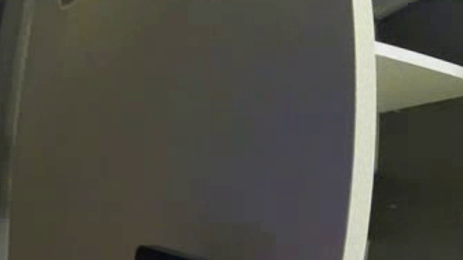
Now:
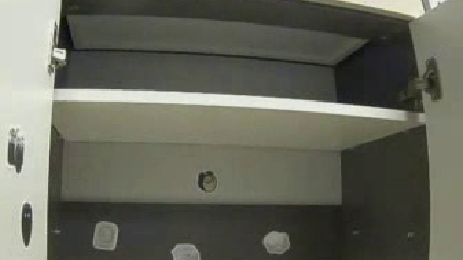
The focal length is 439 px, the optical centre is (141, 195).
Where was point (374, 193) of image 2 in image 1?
[421, 163]
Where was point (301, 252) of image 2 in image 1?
hidden
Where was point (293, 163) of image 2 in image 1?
hidden
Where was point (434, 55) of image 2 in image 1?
out of view
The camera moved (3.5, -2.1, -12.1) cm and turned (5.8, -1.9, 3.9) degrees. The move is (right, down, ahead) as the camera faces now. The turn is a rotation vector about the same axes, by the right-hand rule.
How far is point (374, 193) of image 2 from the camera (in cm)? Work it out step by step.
In image 1: (421, 163)
Lens distortion: too large to triangulate
Depth ≈ 64.5 cm
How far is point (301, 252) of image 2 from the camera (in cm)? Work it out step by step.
In image 1: hidden, so can't triangulate
Depth ≈ 76.0 cm
